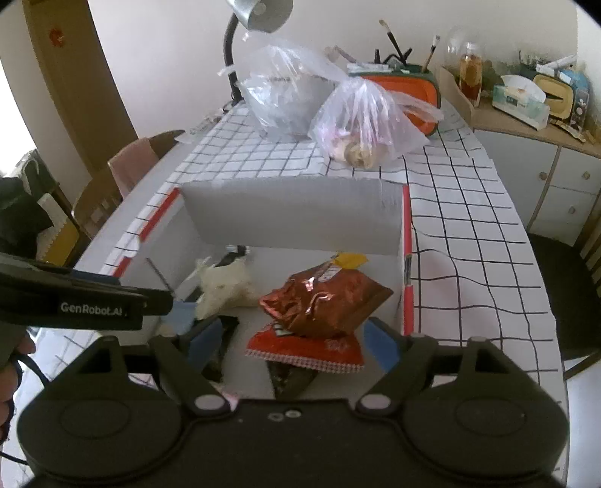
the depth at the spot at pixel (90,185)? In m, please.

0.635

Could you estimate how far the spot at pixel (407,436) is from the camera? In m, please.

0.042

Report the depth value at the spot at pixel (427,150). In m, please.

0.488

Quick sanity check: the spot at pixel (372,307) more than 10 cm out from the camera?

yes

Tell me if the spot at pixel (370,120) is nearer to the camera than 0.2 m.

no

